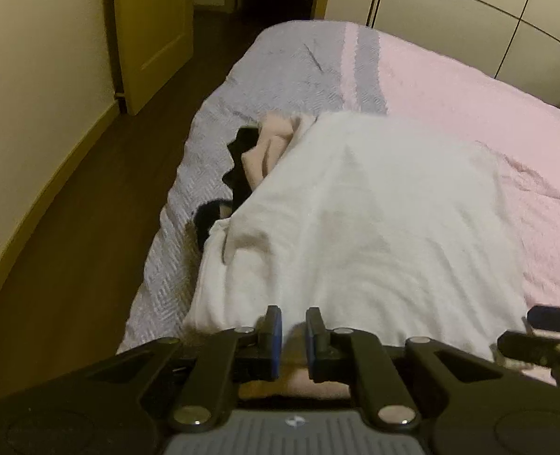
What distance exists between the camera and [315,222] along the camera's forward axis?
0.606 ft

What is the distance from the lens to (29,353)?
850mm

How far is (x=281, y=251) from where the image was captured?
6.59 inches

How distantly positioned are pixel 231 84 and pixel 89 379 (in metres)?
0.682

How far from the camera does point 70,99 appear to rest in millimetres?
1124

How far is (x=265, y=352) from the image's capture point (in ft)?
0.324

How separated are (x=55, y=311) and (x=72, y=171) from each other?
2.049 ft

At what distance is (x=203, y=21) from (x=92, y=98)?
1605 mm

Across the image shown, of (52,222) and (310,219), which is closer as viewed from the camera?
(310,219)

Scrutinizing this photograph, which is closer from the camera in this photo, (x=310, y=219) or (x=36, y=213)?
(x=310, y=219)

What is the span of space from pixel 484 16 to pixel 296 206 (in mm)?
2056

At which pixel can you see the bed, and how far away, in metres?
[536,142], 0.723 metres

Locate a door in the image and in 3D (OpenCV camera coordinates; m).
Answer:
[152, 2], at (-0.622, -1.056, 1.297)

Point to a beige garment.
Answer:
(269, 142)

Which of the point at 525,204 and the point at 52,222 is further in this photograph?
the point at 52,222

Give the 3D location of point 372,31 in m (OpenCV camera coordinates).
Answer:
(0.267, -0.589, 0.889)

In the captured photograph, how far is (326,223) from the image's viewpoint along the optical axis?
18.5 cm

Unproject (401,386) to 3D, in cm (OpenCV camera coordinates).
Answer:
(2.7, 3.6, 6.9)

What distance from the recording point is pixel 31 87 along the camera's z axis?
891 millimetres

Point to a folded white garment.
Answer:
(372, 212)

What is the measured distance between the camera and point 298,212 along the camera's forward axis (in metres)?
0.185
